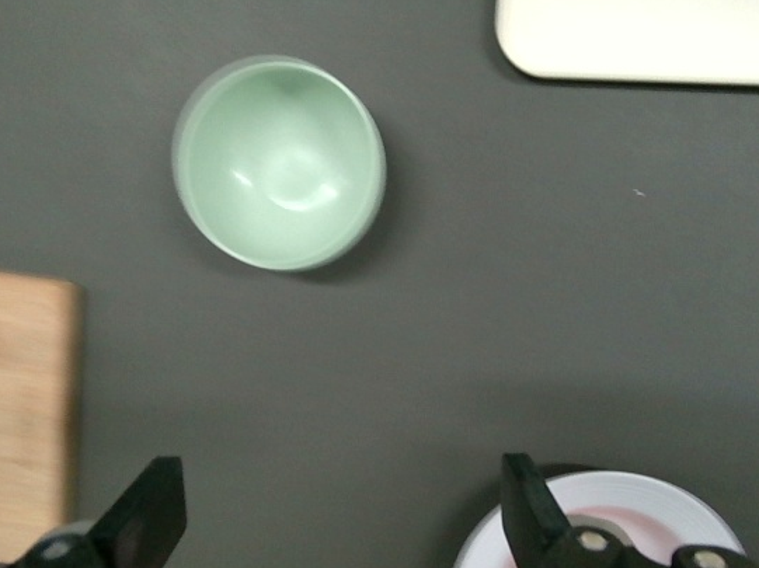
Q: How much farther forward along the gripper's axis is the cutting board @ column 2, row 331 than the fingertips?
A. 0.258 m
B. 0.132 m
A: A. 0.258 m
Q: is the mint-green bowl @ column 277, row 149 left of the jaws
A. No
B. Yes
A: B. Yes
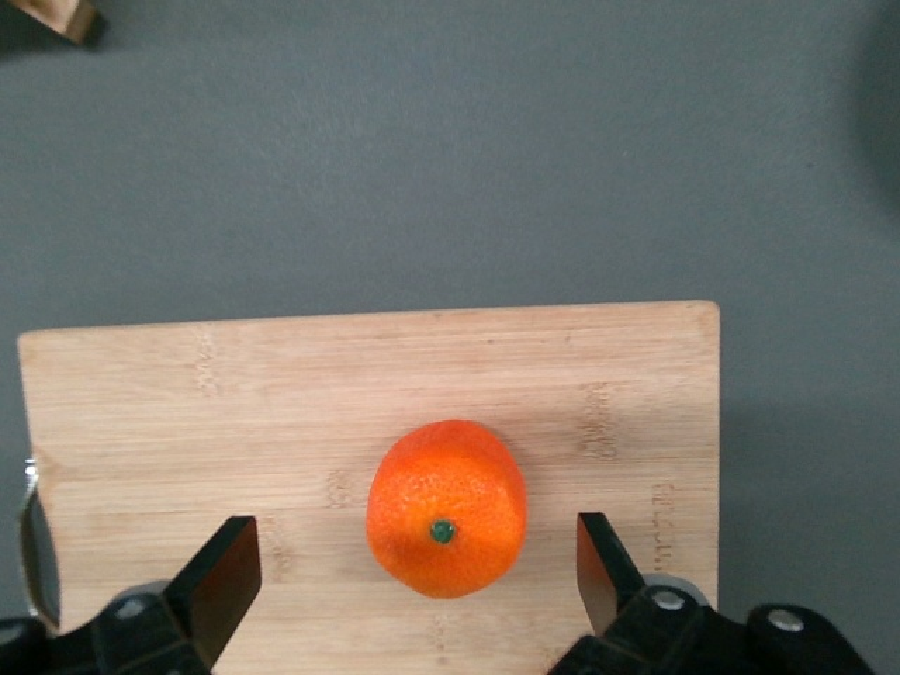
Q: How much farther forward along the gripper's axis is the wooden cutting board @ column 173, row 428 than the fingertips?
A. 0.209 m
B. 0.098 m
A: B. 0.098 m
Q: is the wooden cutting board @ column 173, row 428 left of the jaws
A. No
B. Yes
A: B. Yes
